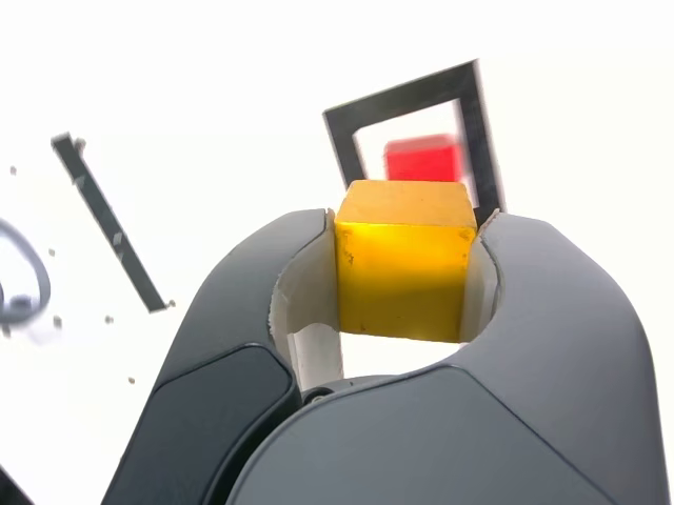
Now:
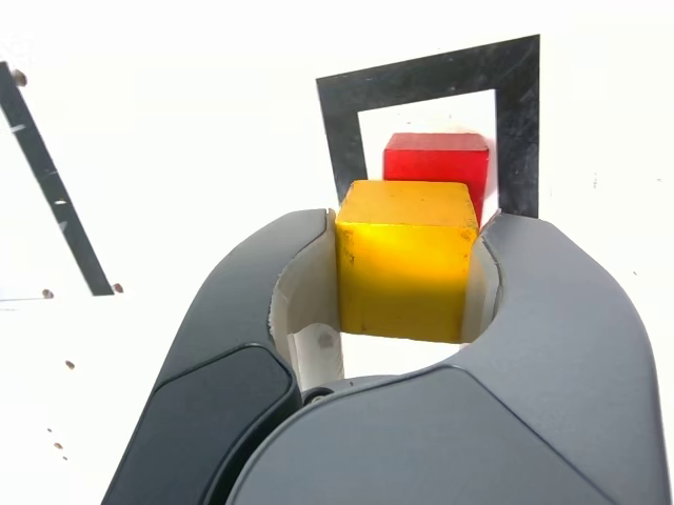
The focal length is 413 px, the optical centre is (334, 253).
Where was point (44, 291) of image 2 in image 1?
[105, 317]
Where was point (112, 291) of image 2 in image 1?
[165, 307]
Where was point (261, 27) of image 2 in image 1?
[275, 77]
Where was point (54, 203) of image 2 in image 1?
[111, 238]
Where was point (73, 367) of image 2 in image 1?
[133, 383]
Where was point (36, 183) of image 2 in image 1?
[95, 224]
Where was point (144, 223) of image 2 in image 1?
[191, 243]
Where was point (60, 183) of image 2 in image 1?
[115, 220]
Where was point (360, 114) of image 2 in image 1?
[361, 130]
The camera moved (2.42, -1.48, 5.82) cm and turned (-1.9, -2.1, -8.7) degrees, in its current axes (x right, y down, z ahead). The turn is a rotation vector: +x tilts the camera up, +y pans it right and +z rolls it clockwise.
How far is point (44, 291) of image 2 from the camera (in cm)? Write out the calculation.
Match in image 1: (105, 317)
Lens distortion: small
Without the rotation = (105, 317) rotated by (1.9, 2.1, 8.7) degrees = (119, 269)
Shift in x = 119 - 44 = 75 px
Pixels from centre = 119 - 334 = -215 px
Depth = (focal length × move right - pixels from centre × move ahead) / shift = (413 × 2.42 - (-215) × 5.82) / 75 = (999.46 - (-1251.3)) / 75 = 2250.76 / 75 = 30.0 cm
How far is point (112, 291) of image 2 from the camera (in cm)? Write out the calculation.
Match in image 1: (165, 307)
Lens distortion: small
Without the rotation = (165, 307) rotated by (1.9, 2.1, 8.7) degrees = (178, 268)
Shift in x = 178 - 112 = 66 px
Pixels from centre = 178 - 334 = -156 px
Depth = (focal length × move right - pixels from centre × move ahead) / shift = (413 × 2.42 - (-156) × 5.82) / 66 = (999.46 - (-907.92)) / 66 = 1907.38 / 66 = 28.9 cm
